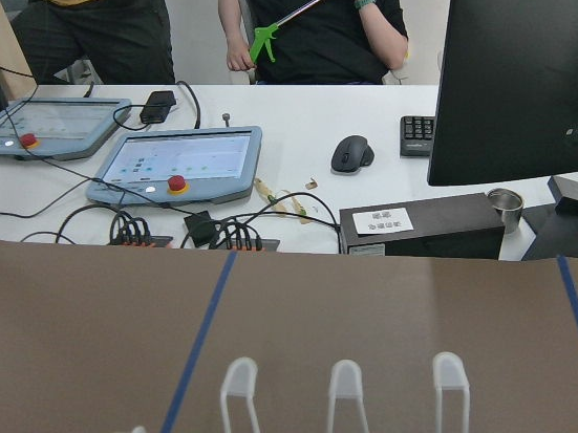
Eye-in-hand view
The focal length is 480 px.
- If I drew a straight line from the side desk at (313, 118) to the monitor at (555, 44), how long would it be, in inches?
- 24.4 in or so.
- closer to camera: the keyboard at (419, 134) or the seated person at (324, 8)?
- Should be the keyboard.
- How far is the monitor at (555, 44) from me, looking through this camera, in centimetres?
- Maybe 53.3 cm.
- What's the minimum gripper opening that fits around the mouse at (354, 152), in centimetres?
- 8.1 cm wide.
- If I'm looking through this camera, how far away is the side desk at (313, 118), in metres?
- The depth is 1.080 m.
